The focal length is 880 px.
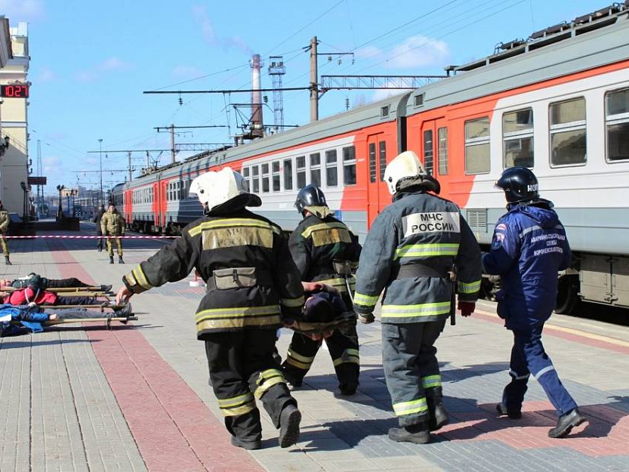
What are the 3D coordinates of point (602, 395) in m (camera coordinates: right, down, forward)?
(2.29, 1.26, 7.03)

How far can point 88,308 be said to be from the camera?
11851 mm

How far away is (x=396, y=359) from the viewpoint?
5.72 m

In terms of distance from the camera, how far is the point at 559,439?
5720 millimetres

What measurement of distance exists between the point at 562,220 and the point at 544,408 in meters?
5.27

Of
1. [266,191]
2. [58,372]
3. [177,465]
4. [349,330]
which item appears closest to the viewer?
[177,465]

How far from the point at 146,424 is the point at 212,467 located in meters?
1.17

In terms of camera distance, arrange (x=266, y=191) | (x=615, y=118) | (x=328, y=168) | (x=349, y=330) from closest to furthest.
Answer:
(x=349, y=330) → (x=615, y=118) → (x=328, y=168) → (x=266, y=191)

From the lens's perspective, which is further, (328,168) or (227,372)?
(328,168)

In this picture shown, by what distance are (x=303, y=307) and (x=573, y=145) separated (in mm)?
6177

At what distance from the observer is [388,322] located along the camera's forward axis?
572 centimetres

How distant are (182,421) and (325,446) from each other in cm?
118

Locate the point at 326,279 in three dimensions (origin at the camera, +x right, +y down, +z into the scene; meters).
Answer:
(0.10, 0.36, 7.18)

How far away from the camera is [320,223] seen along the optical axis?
23.6 feet

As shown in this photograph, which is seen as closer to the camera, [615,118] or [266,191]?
[615,118]

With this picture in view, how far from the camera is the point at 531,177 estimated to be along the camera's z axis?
6110 millimetres

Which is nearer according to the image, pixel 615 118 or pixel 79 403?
pixel 79 403

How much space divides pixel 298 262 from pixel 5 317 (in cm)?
506

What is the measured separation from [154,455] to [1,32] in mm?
29121

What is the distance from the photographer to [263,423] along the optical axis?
6250 millimetres

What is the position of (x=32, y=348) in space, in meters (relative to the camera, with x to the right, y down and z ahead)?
(-3.04, 1.22, 9.51)

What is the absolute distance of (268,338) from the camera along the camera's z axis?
18.6 ft

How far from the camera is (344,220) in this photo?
18.3 meters
